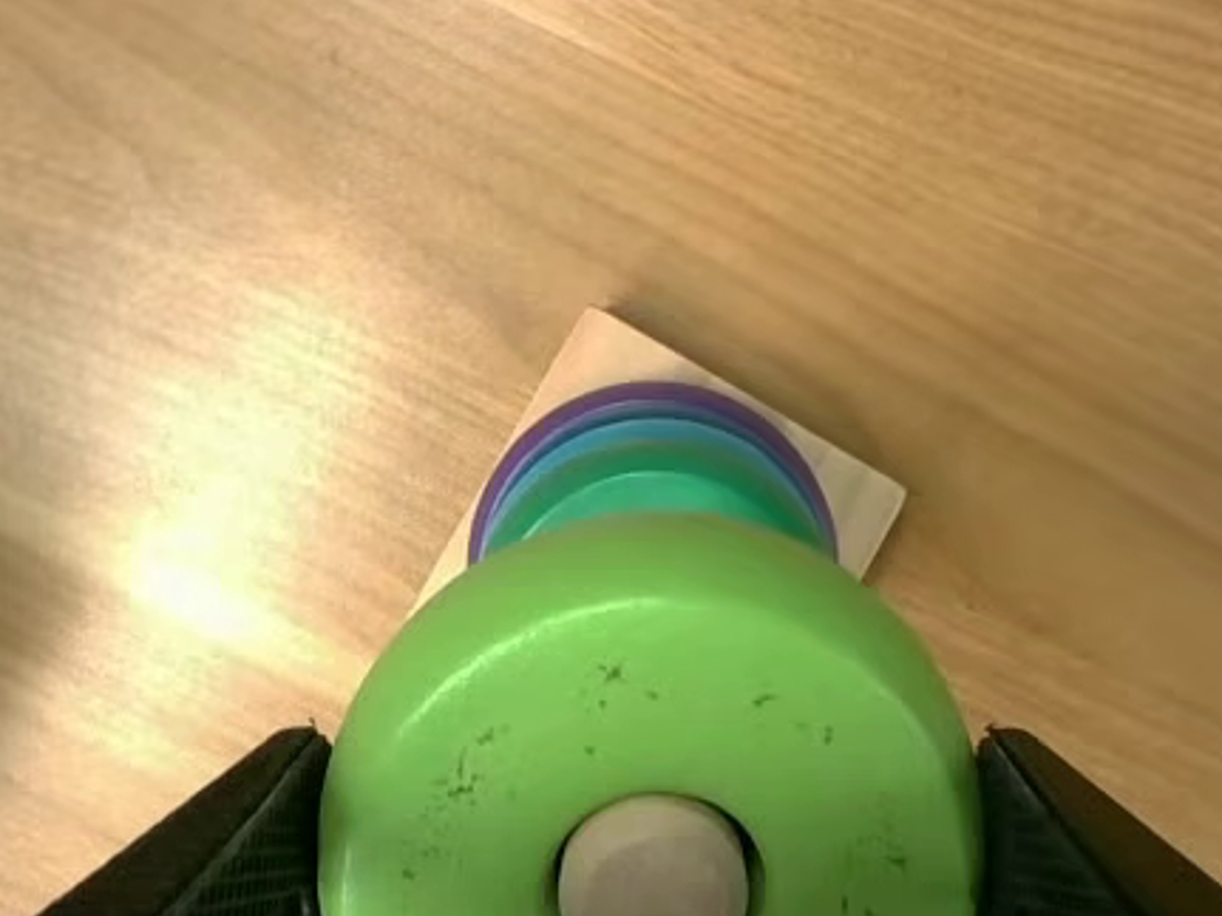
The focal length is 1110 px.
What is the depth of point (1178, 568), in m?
0.265
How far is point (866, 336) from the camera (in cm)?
26.4
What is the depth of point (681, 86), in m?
0.263
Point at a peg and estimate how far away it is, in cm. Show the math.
Pixel: (650, 894)
Endpoints: (559, 893), (749, 893)
Apparent size = 749 - 559 = 190 px
Actual size ≈ 1.4 cm
Depth = focal length × actual size / apparent size = 1110 × 1.4 / 190 = 8.2 cm
